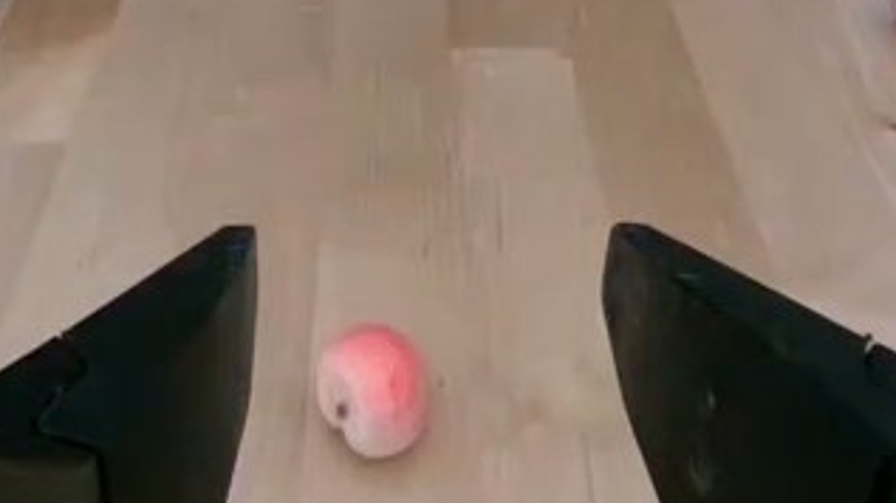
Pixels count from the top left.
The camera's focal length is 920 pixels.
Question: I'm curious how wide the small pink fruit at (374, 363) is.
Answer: Just about 3.2 centimeters.

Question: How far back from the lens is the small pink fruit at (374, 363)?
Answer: Approximately 23.1 centimeters.

